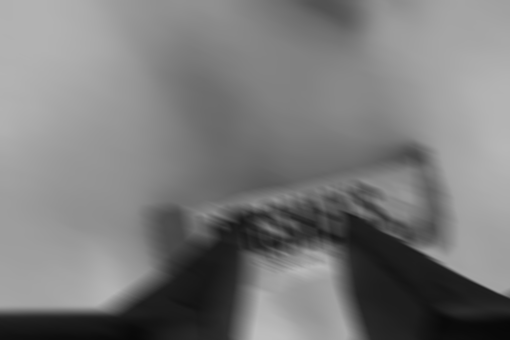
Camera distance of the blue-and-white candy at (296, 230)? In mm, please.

111 millimeters

